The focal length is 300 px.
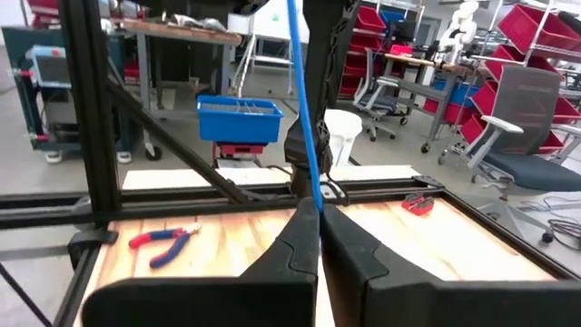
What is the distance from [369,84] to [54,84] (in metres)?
2.997

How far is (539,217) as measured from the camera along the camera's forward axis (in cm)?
227.5

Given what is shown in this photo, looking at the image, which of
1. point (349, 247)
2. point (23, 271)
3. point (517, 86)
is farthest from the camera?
point (517, 86)

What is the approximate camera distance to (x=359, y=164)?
277.6cm

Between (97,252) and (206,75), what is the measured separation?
2866 millimetres

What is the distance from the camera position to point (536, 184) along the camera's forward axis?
1668mm

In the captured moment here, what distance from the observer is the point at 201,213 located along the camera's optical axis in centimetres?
52.9

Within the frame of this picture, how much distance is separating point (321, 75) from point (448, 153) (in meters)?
3.303

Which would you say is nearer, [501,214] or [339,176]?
[339,176]

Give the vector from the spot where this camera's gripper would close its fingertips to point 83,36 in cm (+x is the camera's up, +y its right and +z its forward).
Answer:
(17.9, -27.2, 25.4)

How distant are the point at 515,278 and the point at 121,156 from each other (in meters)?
2.348

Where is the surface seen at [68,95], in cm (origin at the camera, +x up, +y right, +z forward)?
(46.3, -149.2, 194.1)

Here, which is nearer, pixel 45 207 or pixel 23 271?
pixel 45 207

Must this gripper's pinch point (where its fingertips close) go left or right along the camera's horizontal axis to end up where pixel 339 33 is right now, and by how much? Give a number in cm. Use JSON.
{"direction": "right", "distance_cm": 6.5}

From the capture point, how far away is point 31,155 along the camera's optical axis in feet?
6.771

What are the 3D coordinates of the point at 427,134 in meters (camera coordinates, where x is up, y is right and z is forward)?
(0.409, 1.826, 3.950)

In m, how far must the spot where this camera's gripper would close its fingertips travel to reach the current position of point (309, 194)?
0.497

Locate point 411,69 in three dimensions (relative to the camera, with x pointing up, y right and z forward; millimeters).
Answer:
(1239, 1553, 3788)

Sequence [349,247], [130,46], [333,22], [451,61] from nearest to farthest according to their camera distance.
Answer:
[349,247] → [333,22] → [130,46] → [451,61]

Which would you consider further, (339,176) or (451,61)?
(451,61)

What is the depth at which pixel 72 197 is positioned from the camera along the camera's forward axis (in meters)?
0.491

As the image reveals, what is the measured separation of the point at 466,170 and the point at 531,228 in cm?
98.8

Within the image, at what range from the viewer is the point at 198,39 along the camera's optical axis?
1.991 metres

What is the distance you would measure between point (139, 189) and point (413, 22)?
4743 millimetres

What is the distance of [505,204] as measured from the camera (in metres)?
2.005

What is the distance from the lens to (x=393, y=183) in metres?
0.723

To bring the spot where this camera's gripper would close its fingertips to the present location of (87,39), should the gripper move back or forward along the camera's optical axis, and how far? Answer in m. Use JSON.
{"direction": "forward", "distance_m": 0.257}
